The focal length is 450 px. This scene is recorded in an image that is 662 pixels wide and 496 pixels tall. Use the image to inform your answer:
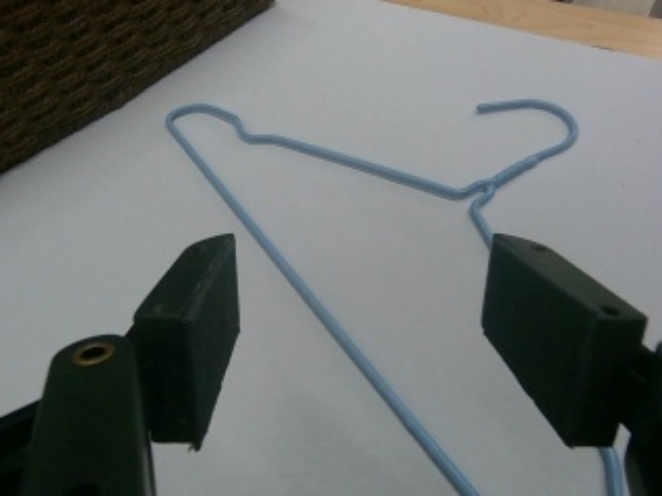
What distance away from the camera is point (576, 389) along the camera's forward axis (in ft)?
0.24

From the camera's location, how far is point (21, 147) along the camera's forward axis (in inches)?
11.96

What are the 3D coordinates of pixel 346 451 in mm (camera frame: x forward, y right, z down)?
(175, 6, 80)

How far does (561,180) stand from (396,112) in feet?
0.37

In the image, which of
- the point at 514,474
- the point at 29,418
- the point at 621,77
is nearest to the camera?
the point at 29,418

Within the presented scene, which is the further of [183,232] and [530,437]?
[183,232]

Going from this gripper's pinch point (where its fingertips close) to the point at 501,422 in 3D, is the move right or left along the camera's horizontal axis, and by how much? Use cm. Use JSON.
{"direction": "right", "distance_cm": 6.0}

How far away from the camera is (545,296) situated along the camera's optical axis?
0.270ft

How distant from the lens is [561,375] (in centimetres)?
7.8

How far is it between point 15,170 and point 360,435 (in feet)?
0.97

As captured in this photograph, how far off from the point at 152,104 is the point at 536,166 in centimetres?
27.4

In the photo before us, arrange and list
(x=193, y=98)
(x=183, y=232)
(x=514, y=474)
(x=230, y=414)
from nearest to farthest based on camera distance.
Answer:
1. (x=514, y=474)
2. (x=230, y=414)
3. (x=183, y=232)
4. (x=193, y=98)

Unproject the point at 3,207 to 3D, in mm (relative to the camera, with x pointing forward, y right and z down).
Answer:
(285, -213, -26)

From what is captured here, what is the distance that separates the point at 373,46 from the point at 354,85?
0.179ft

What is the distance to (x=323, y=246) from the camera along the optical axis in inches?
9.42

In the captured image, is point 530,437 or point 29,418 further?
point 530,437

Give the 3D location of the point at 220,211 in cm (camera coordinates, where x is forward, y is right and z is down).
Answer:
(26.3, -6.5, -2.1)

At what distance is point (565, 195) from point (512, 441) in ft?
0.45

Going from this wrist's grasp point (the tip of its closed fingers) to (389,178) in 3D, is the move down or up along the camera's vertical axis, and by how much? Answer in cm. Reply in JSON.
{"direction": "up", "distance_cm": 4.7}

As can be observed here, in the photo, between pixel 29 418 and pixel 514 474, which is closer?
pixel 29 418

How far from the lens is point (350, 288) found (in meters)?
0.22

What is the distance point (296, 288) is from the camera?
8.82 inches

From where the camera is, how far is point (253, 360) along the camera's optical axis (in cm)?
20.4

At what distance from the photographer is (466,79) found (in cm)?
31.6

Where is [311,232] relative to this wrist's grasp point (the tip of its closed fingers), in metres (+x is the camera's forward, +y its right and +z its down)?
(0.134, -0.017, -0.015)

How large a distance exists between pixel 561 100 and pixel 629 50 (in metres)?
0.12

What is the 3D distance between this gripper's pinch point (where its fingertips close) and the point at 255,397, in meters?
0.11
